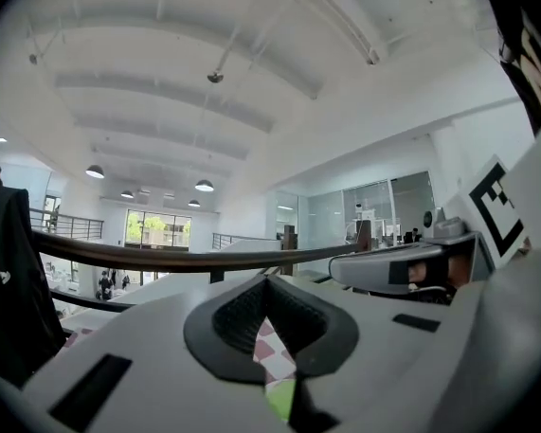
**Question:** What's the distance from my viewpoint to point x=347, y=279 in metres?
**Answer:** 0.11

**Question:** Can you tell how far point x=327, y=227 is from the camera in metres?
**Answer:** 4.13

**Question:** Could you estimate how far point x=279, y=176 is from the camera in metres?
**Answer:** 2.97

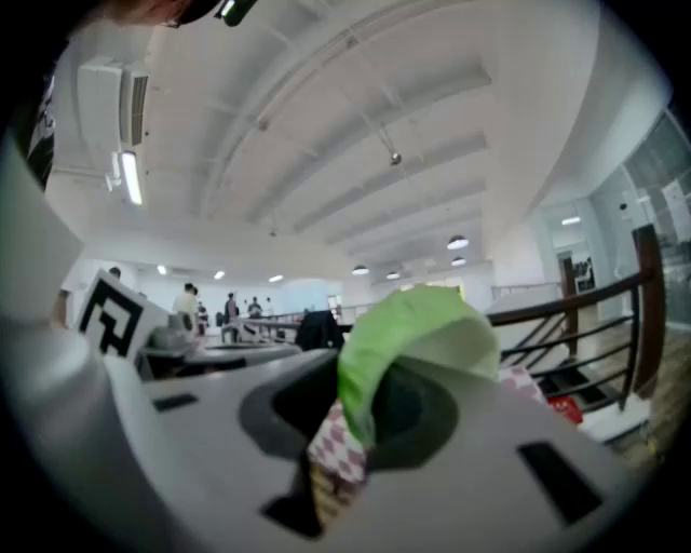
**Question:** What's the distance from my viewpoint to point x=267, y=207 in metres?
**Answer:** 3.71

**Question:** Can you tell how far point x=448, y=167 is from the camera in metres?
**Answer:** 2.92

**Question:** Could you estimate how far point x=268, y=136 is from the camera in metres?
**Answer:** 1.91

